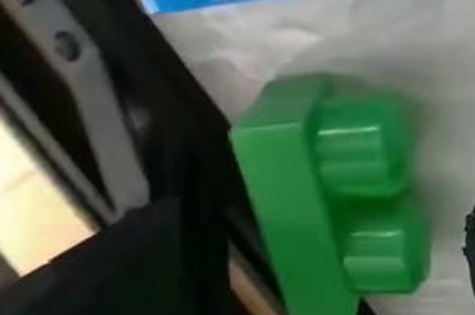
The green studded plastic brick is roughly 40 millimeters across.
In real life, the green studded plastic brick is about 61 millimeters long.
